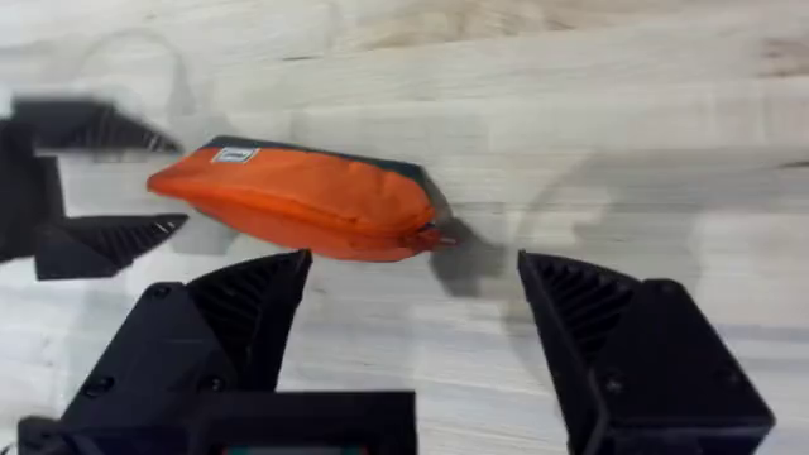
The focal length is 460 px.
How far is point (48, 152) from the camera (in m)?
0.32
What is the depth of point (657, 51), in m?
0.33
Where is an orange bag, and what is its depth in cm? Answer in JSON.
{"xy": [330, 202], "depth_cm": 31.9}
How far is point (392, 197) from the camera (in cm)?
33.3
